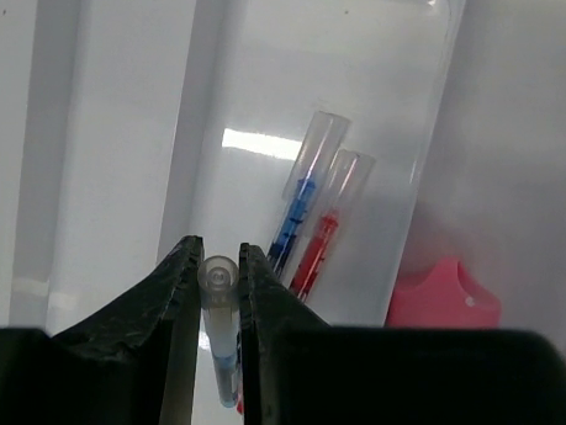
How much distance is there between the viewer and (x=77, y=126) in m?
0.253

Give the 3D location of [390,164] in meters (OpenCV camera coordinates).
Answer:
(0.047, -0.021, 0.219)

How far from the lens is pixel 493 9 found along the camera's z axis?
201 millimetres

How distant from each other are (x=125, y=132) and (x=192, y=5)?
0.239 feet

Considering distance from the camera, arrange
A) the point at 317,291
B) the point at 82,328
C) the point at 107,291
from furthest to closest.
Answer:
the point at 107,291 > the point at 317,291 > the point at 82,328

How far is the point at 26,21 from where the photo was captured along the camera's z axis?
9.87 inches

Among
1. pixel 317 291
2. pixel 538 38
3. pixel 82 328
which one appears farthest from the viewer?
pixel 317 291

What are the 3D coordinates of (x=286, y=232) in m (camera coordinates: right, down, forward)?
(0.001, 0.009, 0.230)

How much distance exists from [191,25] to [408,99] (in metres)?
0.108

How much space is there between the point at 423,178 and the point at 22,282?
0.705ft

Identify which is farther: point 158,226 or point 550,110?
point 158,226

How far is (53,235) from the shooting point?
0.265m

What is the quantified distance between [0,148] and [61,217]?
0.185ft

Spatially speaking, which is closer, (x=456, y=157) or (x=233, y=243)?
(x=456, y=157)

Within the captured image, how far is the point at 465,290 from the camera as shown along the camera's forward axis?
0.191 metres

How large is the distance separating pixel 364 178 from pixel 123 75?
0.132 metres

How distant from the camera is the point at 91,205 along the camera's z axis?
0.849 feet

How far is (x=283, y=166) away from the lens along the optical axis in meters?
0.230

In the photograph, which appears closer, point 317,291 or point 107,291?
point 317,291

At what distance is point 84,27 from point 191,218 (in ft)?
0.379

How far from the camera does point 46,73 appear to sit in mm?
234

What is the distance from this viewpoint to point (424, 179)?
0.714 ft

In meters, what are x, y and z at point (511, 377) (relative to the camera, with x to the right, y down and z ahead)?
(0.015, 0.011, 0.034)
